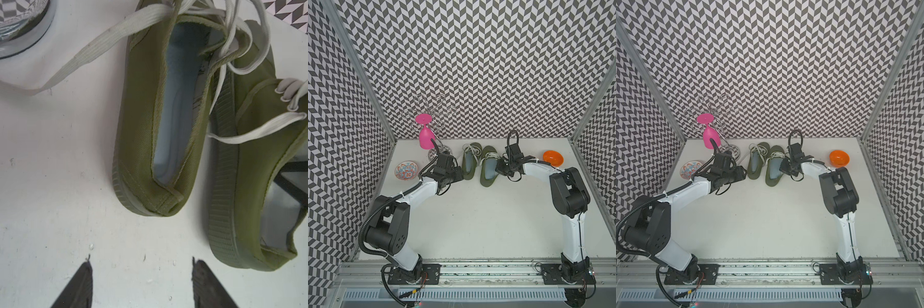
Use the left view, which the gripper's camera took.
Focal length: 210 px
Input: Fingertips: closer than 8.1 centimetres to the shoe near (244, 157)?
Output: No
